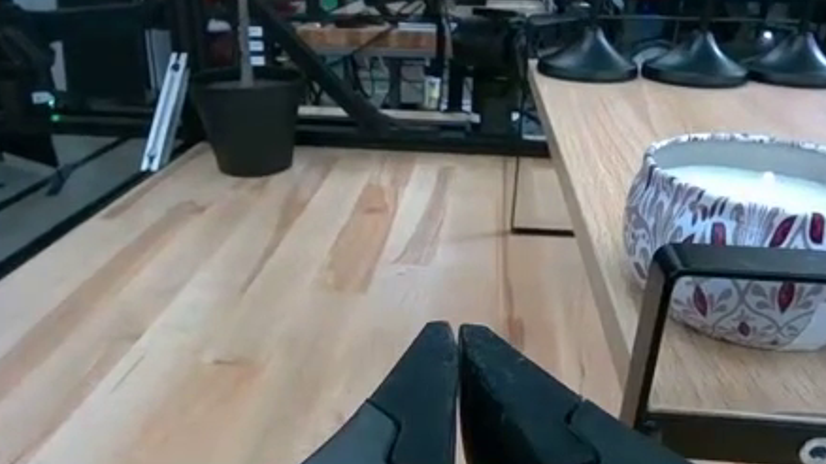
The camera defines the axes x right, y up, z backward. What's the position of the patterned cup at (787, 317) relative to it in centimetres?

(7.9, -1.3, -12.7)

